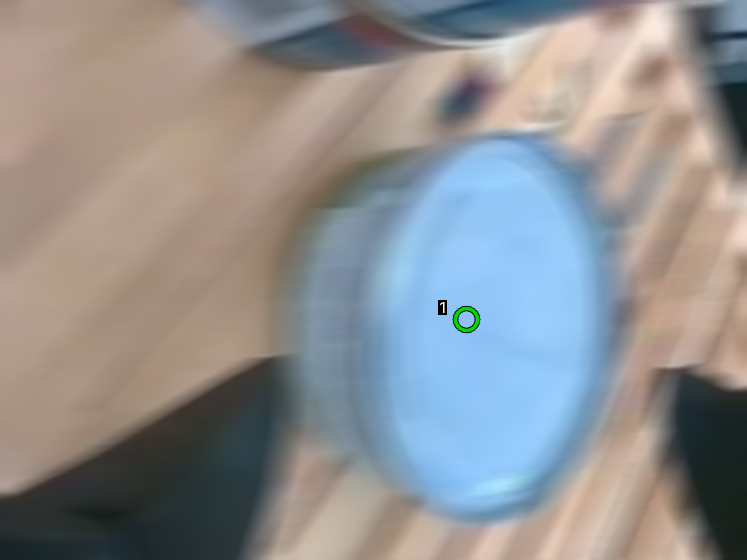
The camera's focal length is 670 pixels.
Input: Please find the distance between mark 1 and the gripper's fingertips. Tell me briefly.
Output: approx 1.3 inches
